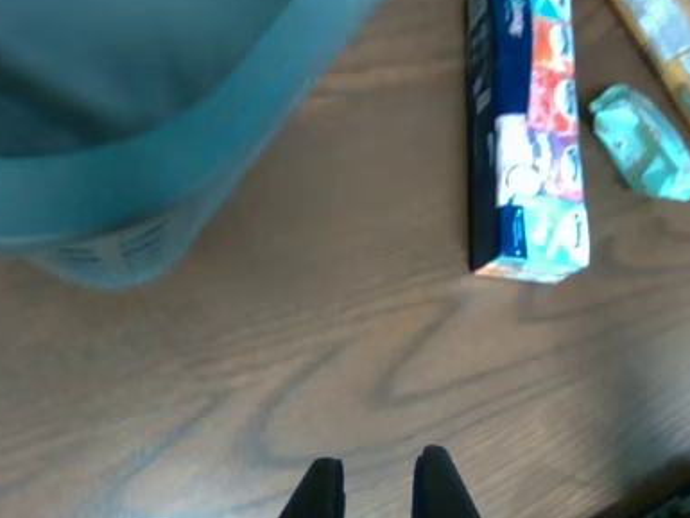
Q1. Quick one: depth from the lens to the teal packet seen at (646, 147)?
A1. 0.497 m

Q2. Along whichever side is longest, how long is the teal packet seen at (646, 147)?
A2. 0.122 m

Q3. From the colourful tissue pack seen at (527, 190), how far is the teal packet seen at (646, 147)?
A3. 0.152 m

